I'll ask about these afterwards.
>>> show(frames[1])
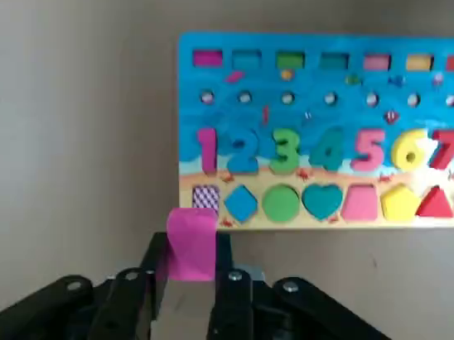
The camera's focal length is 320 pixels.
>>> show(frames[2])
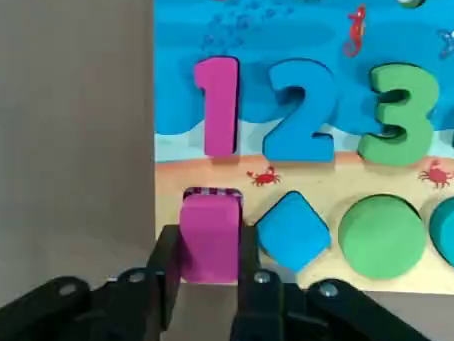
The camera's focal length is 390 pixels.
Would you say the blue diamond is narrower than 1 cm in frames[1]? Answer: No.
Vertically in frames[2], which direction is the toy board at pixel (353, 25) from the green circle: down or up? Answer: up
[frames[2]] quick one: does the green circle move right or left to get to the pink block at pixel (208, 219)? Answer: left
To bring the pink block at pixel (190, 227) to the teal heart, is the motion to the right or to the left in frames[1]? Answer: right
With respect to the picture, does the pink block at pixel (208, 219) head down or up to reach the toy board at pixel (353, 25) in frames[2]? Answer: up
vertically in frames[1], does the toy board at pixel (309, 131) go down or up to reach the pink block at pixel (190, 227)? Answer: down
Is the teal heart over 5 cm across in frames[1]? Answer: No.
